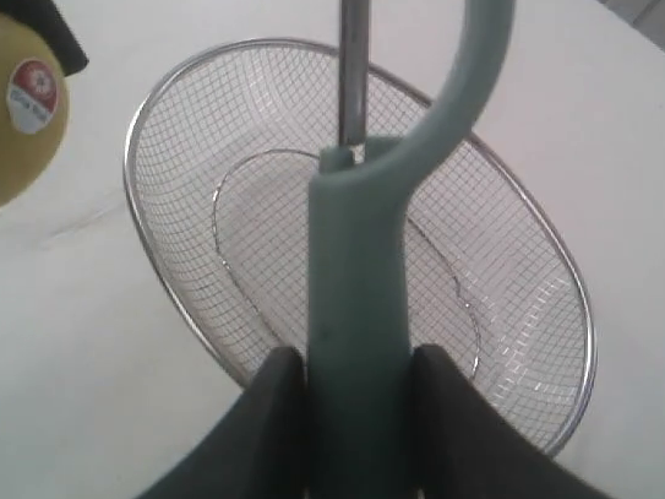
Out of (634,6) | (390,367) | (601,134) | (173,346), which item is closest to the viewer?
(390,367)

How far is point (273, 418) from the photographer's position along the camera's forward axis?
91 millimetres

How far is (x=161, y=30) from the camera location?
46.9 centimetres

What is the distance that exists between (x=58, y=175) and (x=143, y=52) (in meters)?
0.120

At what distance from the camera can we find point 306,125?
1.459 ft

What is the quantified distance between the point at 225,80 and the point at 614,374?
0.337 meters

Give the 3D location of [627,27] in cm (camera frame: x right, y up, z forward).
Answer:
(28.8, 21.7, 58.2)

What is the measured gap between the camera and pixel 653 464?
0.400 meters

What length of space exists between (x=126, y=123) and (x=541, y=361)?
0.322 m

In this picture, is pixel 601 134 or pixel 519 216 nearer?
pixel 519 216

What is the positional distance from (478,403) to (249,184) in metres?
0.349

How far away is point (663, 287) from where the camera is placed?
1.508 feet

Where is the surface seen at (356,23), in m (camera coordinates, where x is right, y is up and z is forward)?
(0.006, 0.054, 0.144)

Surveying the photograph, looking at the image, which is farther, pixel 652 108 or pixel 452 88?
pixel 652 108

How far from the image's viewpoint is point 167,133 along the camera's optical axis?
0.391m

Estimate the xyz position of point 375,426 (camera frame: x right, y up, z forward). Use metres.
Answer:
(0.007, -0.030, 0.103)

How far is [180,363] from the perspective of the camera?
369 millimetres

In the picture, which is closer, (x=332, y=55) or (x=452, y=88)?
(x=452, y=88)

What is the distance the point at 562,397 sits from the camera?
13.76 inches

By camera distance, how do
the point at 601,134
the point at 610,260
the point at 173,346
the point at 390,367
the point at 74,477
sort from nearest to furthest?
the point at 390,367 < the point at 74,477 < the point at 173,346 < the point at 610,260 < the point at 601,134

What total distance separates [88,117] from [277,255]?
16.4 centimetres

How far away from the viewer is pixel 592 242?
46.5 centimetres

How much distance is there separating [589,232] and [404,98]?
7.27 inches
